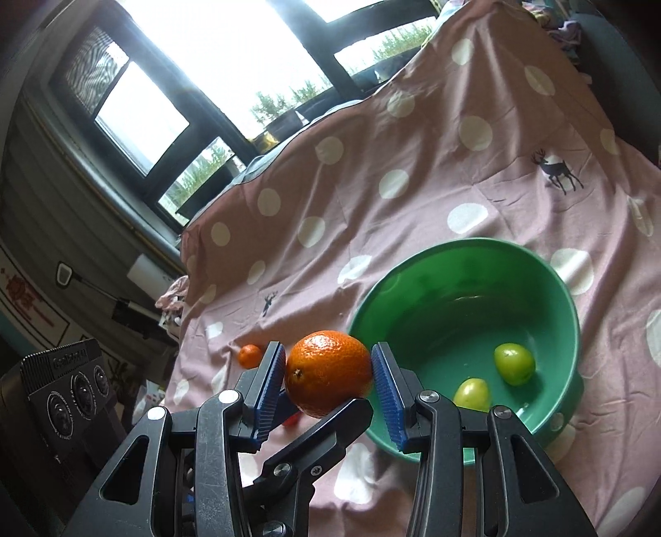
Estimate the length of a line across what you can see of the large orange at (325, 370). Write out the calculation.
Real size ≈ 4.3 cm
Edge pixels: (286, 389), (367, 350)
Size in pixels = √((367 - 286)² + (389 - 350)²) = 90 px
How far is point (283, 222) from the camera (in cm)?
61.0
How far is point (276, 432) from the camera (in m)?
0.305
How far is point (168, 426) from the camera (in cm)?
6.1
